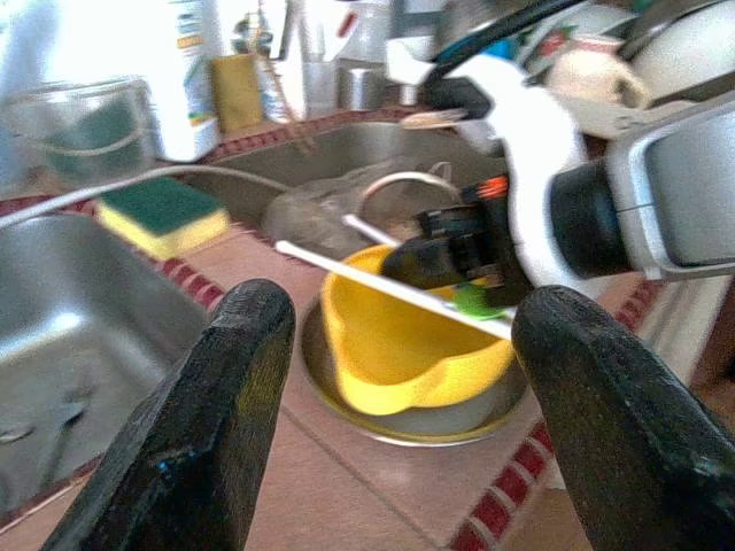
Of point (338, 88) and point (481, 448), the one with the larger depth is point (338, 88).
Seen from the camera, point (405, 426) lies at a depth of 228 mm.
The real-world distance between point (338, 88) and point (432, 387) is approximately 631 mm.
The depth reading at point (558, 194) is 176 mm.
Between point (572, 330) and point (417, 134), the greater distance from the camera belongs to point (417, 134).
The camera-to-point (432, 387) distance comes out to 218 mm.
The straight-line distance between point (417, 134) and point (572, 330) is 691 mm.
